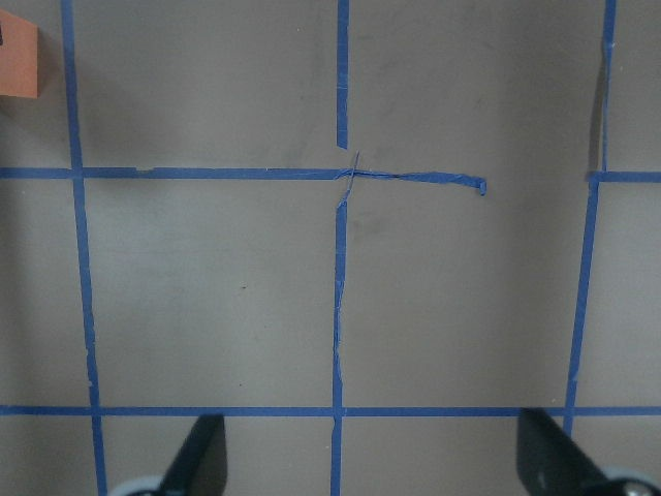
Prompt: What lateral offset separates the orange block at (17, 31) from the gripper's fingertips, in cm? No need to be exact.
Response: 28 cm to the left, approximately.

